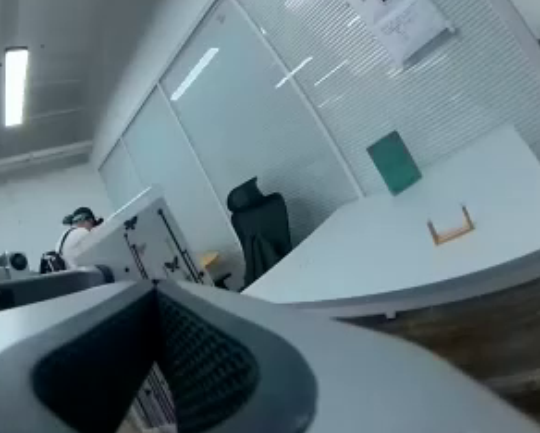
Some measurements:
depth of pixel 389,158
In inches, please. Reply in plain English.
Pixel 389,158 has a depth from the camera of 53 inches.
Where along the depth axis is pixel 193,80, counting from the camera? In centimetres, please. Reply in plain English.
In camera coordinates, pixel 193,80 has a depth of 207 centimetres.
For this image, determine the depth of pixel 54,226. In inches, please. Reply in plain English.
In camera coordinates, pixel 54,226 has a depth of 126 inches.
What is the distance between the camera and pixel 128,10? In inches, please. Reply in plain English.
The distance between the lens and pixel 128,10 is 82 inches.
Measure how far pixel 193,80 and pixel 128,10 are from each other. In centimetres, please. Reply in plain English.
A string stretched from pixel 193,80 to pixel 128,10 would measure 124 centimetres.
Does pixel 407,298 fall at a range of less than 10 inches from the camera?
no
